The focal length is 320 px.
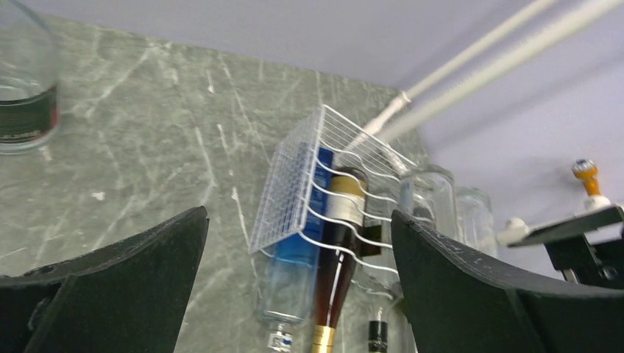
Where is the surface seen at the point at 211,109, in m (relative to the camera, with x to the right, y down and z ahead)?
(-0.167, -0.116, 0.530)

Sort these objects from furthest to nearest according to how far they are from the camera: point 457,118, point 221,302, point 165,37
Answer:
1. point 457,118
2. point 165,37
3. point 221,302

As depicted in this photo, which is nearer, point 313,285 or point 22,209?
point 22,209

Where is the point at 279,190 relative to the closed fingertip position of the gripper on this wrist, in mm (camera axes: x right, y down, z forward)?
(-38, 0, 305)

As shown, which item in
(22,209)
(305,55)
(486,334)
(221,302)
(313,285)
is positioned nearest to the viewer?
(486,334)

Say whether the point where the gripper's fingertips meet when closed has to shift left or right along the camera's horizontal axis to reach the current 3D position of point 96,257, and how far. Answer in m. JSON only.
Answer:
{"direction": "left", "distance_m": 0.052}

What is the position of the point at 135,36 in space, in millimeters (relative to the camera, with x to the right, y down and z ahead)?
(-279, -226, 499)

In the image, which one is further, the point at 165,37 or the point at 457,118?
the point at 457,118

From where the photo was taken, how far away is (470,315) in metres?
0.07

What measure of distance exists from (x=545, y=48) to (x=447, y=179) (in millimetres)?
224

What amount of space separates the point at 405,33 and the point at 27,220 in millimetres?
751

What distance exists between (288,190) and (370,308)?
11.30 inches

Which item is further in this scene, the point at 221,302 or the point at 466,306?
the point at 221,302

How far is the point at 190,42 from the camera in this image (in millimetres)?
557

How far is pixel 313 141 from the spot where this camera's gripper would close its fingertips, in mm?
289

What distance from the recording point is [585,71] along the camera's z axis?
2.186 ft

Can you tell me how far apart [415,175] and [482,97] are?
0.46 meters

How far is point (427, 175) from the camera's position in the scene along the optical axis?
51.7 centimetres

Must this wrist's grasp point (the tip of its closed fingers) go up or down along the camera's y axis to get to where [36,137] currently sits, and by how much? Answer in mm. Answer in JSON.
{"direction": "up", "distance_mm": 62}

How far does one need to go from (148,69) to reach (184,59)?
67mm

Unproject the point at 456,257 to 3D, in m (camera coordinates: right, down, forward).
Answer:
(0.041, 0.022, 0.089)

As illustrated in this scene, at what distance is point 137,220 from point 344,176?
1.057 feet

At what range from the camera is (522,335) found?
5.8 cm

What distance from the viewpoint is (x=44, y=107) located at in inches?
12.18

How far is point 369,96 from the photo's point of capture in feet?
2.73

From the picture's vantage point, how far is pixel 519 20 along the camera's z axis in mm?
643

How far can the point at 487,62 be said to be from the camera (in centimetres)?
80.3
